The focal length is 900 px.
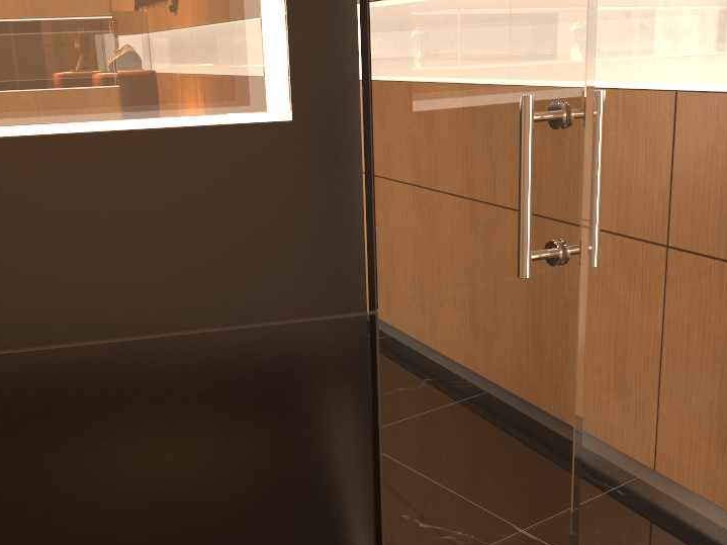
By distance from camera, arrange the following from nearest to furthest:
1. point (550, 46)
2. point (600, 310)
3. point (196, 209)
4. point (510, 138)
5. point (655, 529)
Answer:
point (550, 46) → point (510, 138) → point (196, 209) → point (655, 529) → point (600, 310)

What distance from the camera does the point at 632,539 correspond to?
3003mm

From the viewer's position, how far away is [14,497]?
7.45 ft

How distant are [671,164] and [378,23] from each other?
1.33 m

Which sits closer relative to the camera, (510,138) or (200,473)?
(510,138)

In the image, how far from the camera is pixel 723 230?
2.83 meters

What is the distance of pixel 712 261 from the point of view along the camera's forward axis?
9.47 ft

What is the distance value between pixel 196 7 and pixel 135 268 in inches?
25.5

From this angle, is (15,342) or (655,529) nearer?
(15,342)

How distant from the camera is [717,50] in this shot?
2769 mm

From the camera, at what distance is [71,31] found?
2.06 m

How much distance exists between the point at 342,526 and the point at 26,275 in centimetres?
111

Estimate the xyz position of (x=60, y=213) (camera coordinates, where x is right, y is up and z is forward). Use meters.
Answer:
(-0.73, 0.14, 2.14)

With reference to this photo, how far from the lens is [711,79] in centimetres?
280

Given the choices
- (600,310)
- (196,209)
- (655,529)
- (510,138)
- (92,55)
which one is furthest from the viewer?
(600,310)

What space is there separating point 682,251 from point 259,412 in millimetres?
1537

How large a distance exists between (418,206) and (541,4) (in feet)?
2.02

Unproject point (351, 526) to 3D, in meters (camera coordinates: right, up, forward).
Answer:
(-0.03, -0.72, 2.54)

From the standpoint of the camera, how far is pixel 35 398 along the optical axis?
2228 millimetres

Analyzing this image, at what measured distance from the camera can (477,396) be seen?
1935mm

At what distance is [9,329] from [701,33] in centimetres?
220

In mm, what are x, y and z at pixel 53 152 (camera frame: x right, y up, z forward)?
(-733, 284, 2108)

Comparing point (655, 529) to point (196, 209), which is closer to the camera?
point (196, 209)
